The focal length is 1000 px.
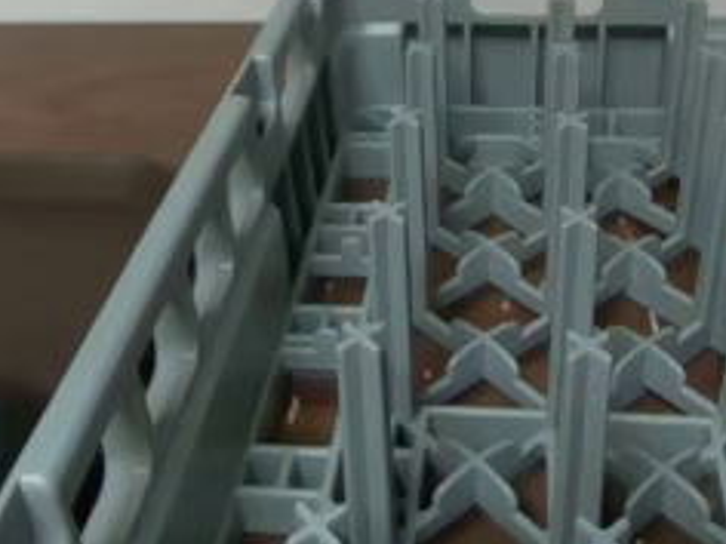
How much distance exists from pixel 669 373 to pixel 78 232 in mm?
256

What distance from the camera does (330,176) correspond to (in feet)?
1.42

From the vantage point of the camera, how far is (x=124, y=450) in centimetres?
24.2

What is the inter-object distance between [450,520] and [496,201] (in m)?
0.17

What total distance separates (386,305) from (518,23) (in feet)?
0.69

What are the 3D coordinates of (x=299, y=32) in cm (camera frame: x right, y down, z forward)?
(-2.5, -9.6, 39.4)

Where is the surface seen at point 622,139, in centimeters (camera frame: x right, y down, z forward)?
(11.8, -6.0, 44.3)

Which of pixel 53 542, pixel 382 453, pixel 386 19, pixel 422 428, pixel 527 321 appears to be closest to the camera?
pixel 53 542

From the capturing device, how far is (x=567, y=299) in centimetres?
28.2

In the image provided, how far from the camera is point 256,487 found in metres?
0.30

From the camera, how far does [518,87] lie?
0.46 meters

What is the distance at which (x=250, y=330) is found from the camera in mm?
317

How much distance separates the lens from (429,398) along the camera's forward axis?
1.075 ft

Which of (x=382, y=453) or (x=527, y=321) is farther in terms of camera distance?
(x=527, y=321)

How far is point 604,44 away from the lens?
44.7 cm

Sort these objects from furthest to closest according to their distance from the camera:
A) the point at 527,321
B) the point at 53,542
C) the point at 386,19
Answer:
the point at 386,19
the point at 527,321
the point at 53,542

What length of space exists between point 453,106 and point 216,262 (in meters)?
0.20

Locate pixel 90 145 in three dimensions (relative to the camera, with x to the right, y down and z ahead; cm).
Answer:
(-13.4, -6.3, 50.1)

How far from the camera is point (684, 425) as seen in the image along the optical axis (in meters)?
0.31

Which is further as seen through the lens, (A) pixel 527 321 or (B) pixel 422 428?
(A) pixel 527 321

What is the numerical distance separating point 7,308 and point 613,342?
0.23 metres

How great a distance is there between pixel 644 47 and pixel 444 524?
25.7 cm

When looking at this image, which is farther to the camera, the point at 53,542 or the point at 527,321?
the point at 527,321
